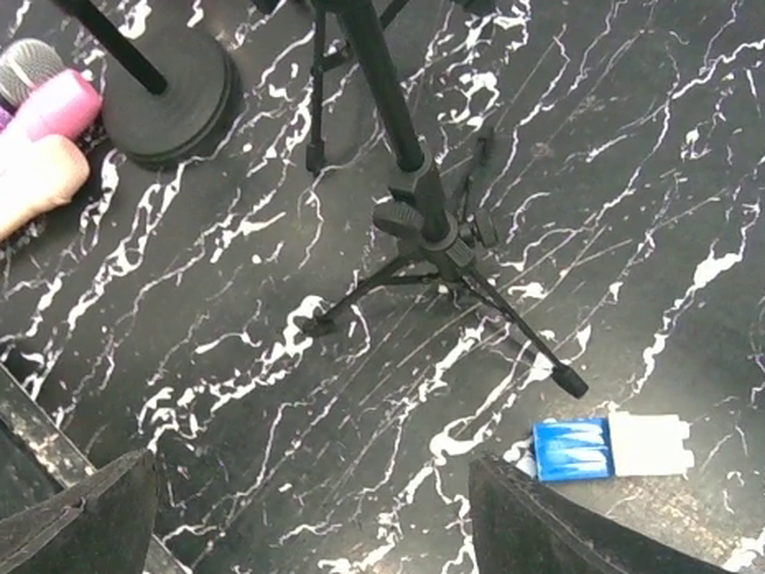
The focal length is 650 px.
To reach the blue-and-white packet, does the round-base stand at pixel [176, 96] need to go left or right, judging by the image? right
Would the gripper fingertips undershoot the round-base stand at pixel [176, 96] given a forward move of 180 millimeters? yes
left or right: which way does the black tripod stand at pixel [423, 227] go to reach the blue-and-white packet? right
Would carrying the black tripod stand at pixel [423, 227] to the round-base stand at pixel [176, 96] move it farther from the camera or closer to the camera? farther
